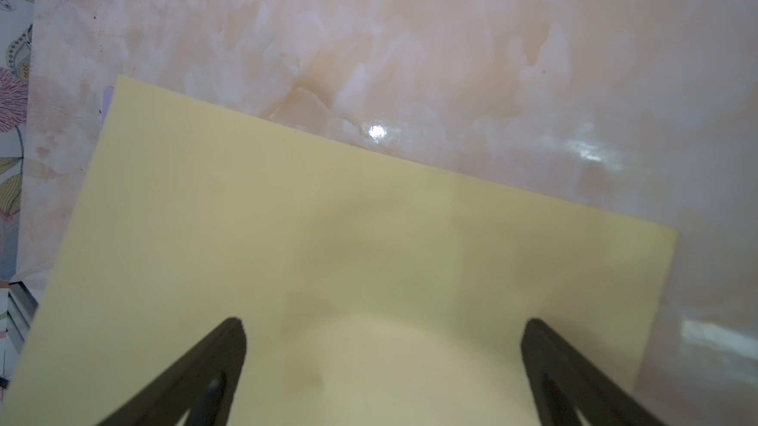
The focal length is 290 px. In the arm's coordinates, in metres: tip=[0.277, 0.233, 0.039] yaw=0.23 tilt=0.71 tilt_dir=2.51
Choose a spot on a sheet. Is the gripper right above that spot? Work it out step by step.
Sheet: at (382, 267)
Where the gripper would land: (420, 310)
Error right in the picture ≈ -0.018 m
Error up in the picture ≈ 0.015 m
Picture right, in the arm's axes = (cos(yaw), sin(yaw)) = (cos(0.23), sin(0.23)) = (0.974, 0.228)
Picture up, in the arm's axes = (-sin(yaw), cos(yaw)) = (-0.228, 0.974)
Move = error right × picture right + error up × picture up = -0.018 × (0.974, 0.228) + 0.015 × (-0.228, 0.974) = (-0.021, 0.011) m
Target = tip + move = (0.277, 0.233) + (-0.021, 0.011) = (0.256, 0.244) m
Distance to move = √((-0.021)² + 0.011²) = 0.024 m
Lined up (within 0.02 m)? 0.024 ≥ 0.02, so no
